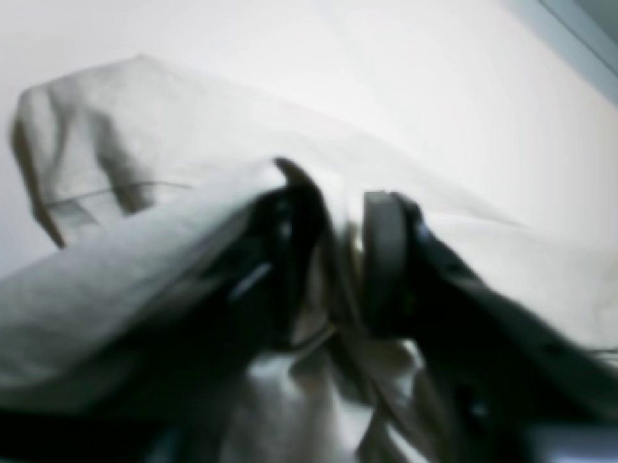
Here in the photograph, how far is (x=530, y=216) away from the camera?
290 mm

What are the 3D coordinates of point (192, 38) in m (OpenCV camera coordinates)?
(-0.069, -0.116, 0.218)

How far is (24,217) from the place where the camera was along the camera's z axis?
0.163m

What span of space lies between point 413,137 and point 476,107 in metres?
0.087

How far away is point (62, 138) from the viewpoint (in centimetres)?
16.2

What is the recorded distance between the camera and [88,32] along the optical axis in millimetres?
197

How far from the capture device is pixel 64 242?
0.160 m

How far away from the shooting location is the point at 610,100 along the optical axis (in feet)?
1.349

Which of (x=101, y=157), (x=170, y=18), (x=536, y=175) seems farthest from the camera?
(x=536, y=175)

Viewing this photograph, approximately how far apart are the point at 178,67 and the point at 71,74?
51 mm

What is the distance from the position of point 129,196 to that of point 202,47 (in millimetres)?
113

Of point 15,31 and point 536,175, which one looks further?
point 536,175

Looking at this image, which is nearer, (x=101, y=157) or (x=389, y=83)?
(x=101, y=157)

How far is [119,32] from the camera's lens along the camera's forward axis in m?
0.203

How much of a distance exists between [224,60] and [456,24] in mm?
231

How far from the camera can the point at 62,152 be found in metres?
0.161

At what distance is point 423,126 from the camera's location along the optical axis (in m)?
0.269

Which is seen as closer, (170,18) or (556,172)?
(170,18)

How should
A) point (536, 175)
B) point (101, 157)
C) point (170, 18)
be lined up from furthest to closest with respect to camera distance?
point (536, 175) → point (170, 18) → point (101, 157)

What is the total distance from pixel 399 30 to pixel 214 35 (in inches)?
6.06

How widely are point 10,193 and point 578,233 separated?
1.372ft

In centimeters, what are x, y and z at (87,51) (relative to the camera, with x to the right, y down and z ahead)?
(-11.5, -9.4, 19.4)

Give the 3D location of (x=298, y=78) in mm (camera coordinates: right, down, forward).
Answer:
(-6, -103, 237)
